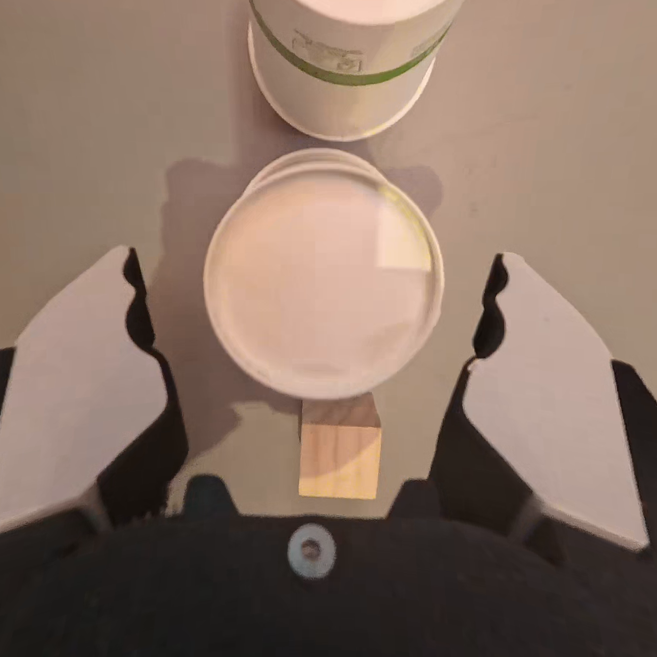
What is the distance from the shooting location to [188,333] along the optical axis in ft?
0.735

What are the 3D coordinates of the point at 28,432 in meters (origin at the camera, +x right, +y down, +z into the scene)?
(-0.049, 0.016, 0.068)

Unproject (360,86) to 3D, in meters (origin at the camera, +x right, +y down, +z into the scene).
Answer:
(0.010, -0.080, 0.123)

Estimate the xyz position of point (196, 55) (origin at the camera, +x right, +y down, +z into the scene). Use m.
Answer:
(-0.064, -0.133, 0.176)

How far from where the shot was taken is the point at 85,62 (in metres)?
0.176

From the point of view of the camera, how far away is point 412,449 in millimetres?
252

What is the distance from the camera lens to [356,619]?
0.049m

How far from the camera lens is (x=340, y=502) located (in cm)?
26.3

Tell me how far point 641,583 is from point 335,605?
0.039 metres

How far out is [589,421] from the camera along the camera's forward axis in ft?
0.246

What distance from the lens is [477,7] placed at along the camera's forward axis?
17.3 cm

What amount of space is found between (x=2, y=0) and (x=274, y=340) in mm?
217

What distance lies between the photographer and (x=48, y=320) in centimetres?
8.8

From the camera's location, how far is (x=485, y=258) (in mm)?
215
